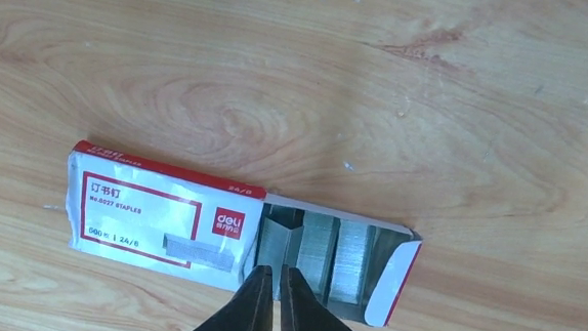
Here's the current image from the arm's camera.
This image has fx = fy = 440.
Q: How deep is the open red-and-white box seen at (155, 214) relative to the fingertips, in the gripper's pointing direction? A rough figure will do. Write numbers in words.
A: Two centimetres
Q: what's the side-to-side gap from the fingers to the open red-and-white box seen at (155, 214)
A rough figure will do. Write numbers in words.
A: Four centimetres left
